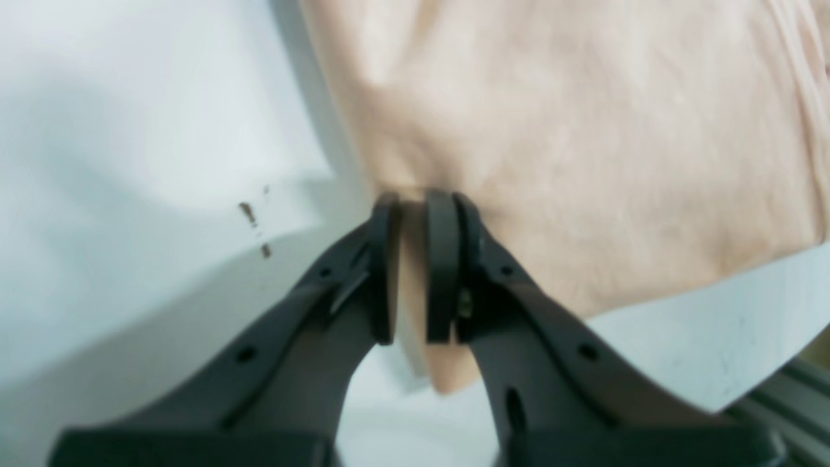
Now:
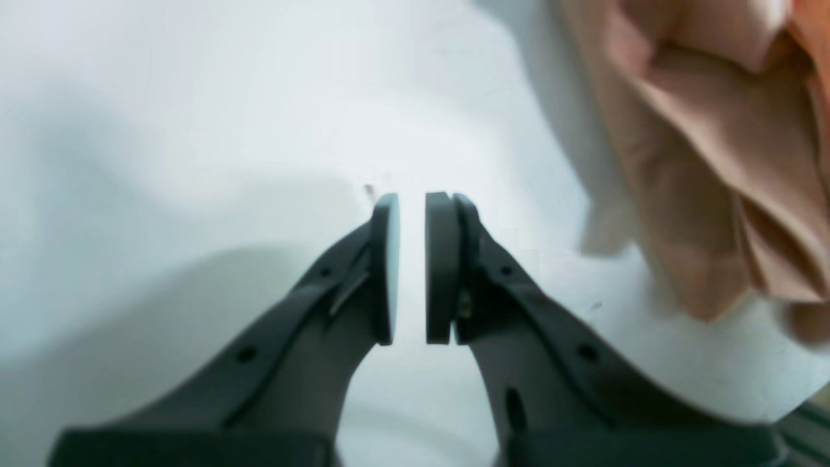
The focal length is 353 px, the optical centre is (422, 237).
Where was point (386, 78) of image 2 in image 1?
[242, 67]
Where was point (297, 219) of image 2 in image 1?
[166, 254]
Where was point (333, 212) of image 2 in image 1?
[208, 240]
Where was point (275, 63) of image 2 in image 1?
[96, 63]
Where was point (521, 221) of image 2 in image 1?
hidden
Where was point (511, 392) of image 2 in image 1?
on the gripper
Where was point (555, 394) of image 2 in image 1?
on the gripper
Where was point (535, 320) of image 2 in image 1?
on the gripper
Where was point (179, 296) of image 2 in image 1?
[48, 360]
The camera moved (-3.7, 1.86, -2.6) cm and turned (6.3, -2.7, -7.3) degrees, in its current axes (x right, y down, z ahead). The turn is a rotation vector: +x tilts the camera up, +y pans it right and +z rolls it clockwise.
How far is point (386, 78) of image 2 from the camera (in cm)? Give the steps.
In image 1: (242, 67)
Lens distortion: small
With the camera's turn undone = (242, 67) rotated by (-6.3, 2.7, 7.3) degrees = (289, 97)
Shift in x = 289 - 386 = -97 px
Pixels from centre = 289 - 422 = -133 px
Depth = (focal length * move right - pixels from centre * move ahead) / shift = (353 * (-3.7) - (-133) * (-2.6)) / (-97) = (-1306.1 - 345.8) / (-97) = -1651.9 / (-97) = 17.0 cm
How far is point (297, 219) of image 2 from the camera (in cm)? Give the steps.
In image 1: (166, 254)
Lens distortion: small
With the camera's turn undone = (166, 254) rotated by (-6.3, 2.7, 7.3) degrees = (187, 261)
Shift in x = 187 - 297 = -110 px
Pixels from centre = 187 - 422 = -235 px
Depth = (focal length * move right - pixels from centre * move ahead) / shift = (353 * (-3.7) - (-235) * (-2.6)) / (-110) = (-1306.1 - 611) / (-110) = -1917.1 / (-110) = 17.4 cm
